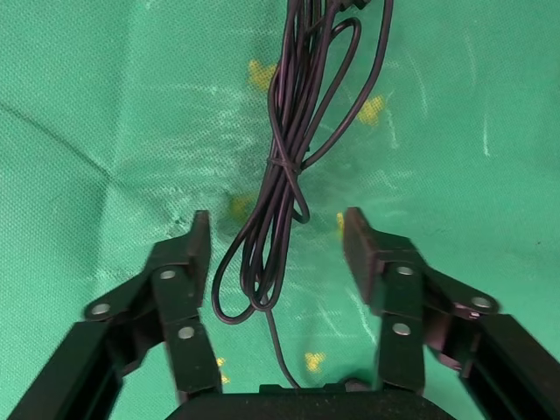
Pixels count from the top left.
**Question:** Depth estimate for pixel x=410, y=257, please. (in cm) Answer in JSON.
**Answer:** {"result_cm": 12.3}

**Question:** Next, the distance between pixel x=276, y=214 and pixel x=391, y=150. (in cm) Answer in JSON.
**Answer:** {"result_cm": 7.2}

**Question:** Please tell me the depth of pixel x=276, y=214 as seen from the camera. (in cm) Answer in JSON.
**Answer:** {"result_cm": 16.3}

